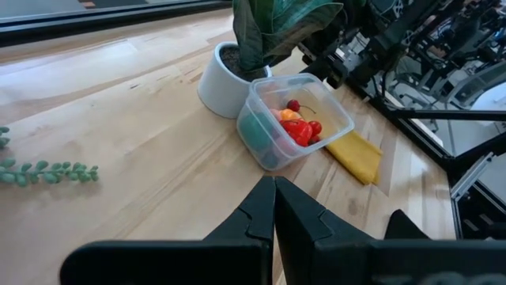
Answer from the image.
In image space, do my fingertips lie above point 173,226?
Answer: Yes
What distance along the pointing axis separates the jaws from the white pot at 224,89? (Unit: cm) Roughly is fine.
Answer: 27 cm
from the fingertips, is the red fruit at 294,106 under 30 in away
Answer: Yes
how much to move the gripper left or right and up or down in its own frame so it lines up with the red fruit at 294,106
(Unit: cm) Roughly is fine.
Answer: Right by 6 cm; down by 4 cm
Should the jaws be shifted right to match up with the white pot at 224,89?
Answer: No
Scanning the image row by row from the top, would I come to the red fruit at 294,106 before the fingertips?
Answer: Yes
